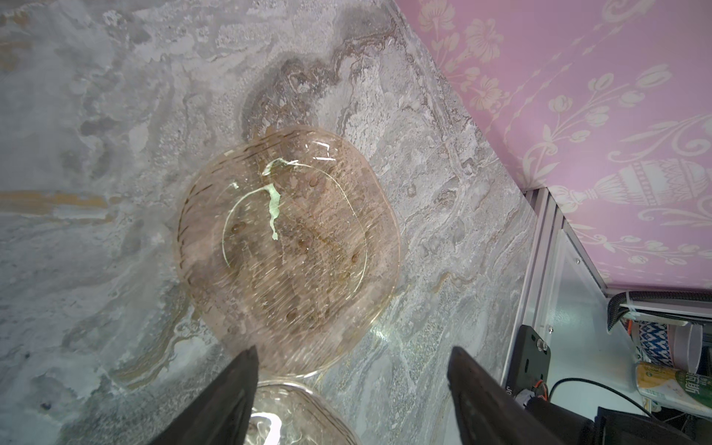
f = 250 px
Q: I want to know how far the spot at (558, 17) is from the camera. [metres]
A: 0.261 m
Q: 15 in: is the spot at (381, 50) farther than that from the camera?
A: no
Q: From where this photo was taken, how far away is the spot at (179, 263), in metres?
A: 0.145 m
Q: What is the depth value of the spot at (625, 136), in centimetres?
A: 30.8 cm
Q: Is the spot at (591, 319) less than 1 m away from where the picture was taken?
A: yes
